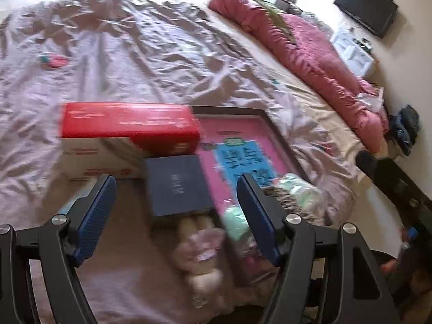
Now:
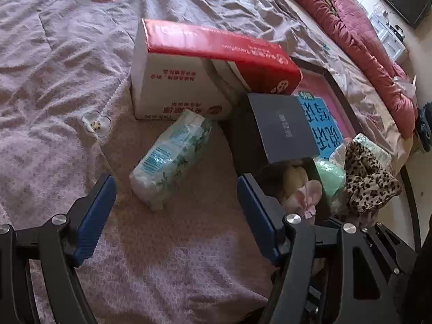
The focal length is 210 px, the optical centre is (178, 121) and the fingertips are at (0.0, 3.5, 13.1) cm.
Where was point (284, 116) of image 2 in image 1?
[178, 176]
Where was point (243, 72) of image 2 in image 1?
[138, 142]
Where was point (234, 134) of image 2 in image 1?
[145, 189]
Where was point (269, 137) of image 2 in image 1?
[158, 195]
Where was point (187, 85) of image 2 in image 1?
[93, 157]
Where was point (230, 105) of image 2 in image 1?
[137, 167]
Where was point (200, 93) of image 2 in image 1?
[107, 161]
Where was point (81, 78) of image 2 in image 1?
[29, 148]
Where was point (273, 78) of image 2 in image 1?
[170, 142]
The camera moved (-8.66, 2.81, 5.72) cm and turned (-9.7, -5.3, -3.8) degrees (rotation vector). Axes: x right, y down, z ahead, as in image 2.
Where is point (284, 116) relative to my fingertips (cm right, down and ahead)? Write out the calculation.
Same point in image 1: (178, 176)
Lens distortion: too large to triangulate
Depth by eye: about 19.2 cm
Right of the camera: about 10.7 cm
Down from the camera: about -0.5 cm
Offset = (right, down, depth) - fingertips = (10.7, -0.5, 19.2) - (0.0, 3.5, 13.1) = (10.7, -4.0, 6.1) cm
Between the fingers? no
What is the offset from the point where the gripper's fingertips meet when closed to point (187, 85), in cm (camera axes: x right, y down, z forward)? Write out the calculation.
Same point in image 1: (93, 157)
Lens distortion: too large to triangulate
Depth by eye: about 18.4 cm
Right of the camera = (x - centre x) * depth / focal length = (187 - 178) * 18.4 / 210 = 0.8 cm
Down from the camera = (y - centre y) * depth / focal length = (85 - 121) * 18.4 / 210 = -3.2 cm
Offset = (right, down, depth) - fingertips = (0.8, -3.2, 18.4) - (0.0, 3.5, 13.1) = (0.8, -6.7, 5.3) cm
Between the fingers? no
